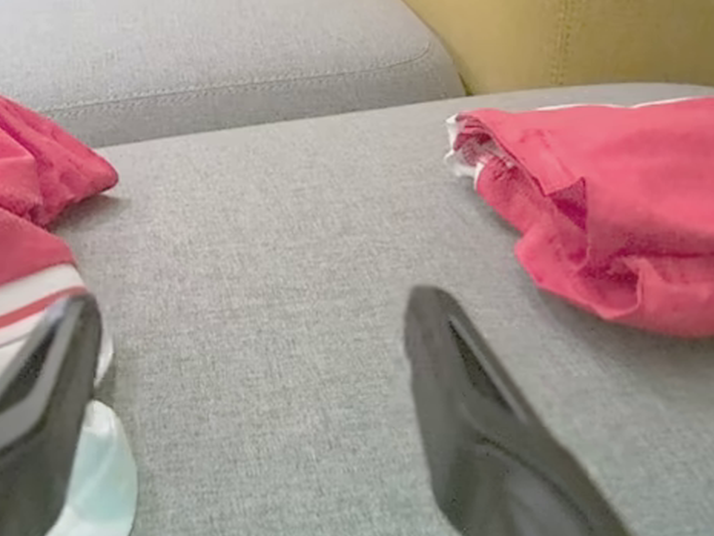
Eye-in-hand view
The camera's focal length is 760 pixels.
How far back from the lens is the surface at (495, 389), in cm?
8.9 centimeters.

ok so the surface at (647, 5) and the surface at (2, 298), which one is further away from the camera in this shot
The surface at (647, 5).

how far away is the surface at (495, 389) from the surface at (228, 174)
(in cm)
29.8 centimeters.

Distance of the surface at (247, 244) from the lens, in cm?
30.3 centimeters.

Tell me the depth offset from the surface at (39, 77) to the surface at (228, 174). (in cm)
-23.0 centimeters.

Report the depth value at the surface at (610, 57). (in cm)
59.4 centimeters.

